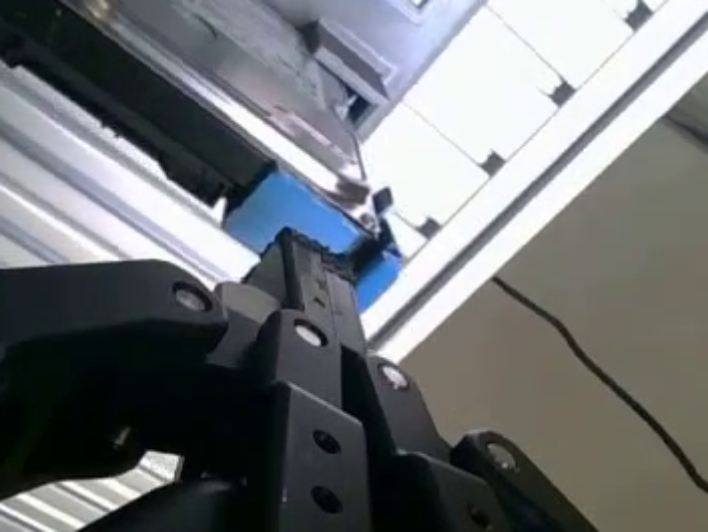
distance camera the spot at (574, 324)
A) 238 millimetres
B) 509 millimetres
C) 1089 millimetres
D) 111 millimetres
C) 1089 millimetres

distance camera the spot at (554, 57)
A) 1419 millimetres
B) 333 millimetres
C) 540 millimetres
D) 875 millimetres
B) 333 millimetres

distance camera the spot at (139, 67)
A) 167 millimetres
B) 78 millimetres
A) 167 millimetres

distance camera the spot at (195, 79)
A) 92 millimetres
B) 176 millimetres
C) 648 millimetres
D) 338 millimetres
B) 176 millimetres

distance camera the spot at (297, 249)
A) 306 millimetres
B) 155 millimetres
B) 155 millimetres

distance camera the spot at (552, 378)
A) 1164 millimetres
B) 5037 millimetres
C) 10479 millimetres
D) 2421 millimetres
A) 1164 millimetres

